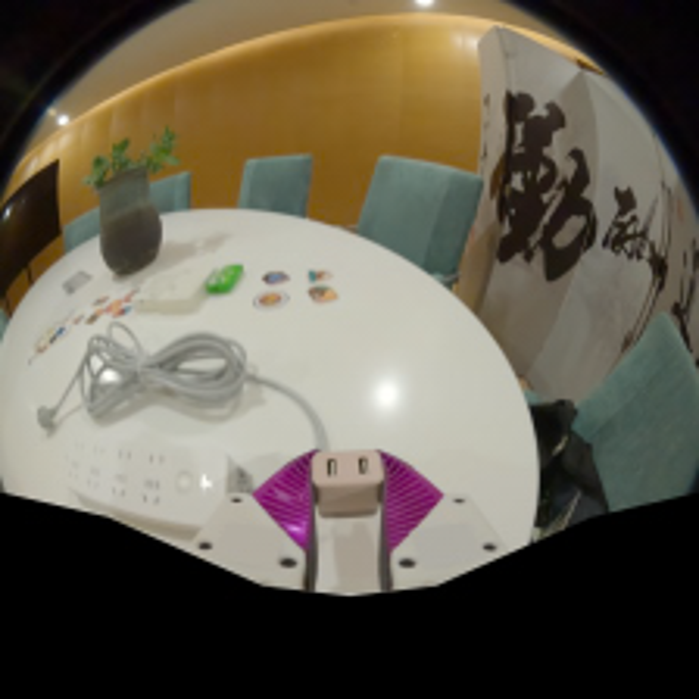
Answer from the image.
How far is point [557, 294] from me, looking through this camera, in centimeters?
93.0

How far back from the lens is point [391, 198], in centimeters?
93.9

How far from the camera would you say point [257, 138] is, in centimeters?
206.2

If I'm looking through this camera, how far away is point [391, 123], in centimeters?
162.5

Point [257, 273] is how far from the camera, in centimeters?
49.9

